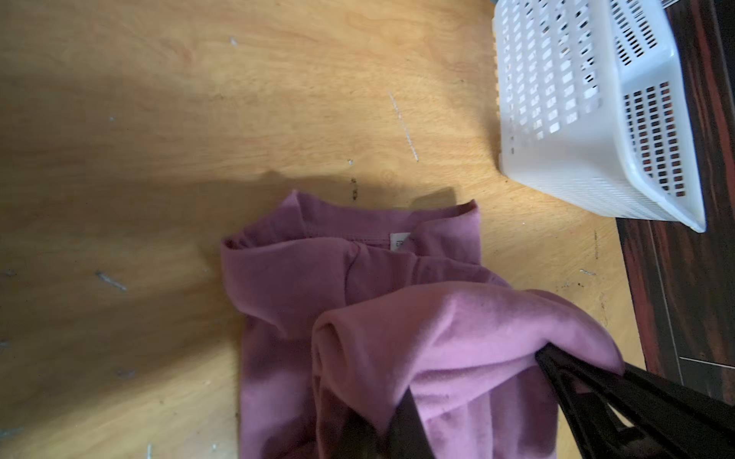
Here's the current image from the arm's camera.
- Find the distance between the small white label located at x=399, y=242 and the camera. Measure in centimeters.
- Approximately 18.1 cm
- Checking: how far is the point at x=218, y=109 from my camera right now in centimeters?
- Approximately 12.9 cm
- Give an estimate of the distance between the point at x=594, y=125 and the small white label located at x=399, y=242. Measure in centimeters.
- Approximately 15.2 cm
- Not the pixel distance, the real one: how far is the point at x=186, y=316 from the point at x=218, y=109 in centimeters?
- Approximately 9.4 cm
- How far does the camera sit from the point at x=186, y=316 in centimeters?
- Approximately 11.3 cm
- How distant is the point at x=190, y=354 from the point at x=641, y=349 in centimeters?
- Approximately 73.3 cm
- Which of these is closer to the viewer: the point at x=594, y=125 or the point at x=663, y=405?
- The point at x=663, y=405
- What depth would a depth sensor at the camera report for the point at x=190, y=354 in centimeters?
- Approximately 11.2 cm
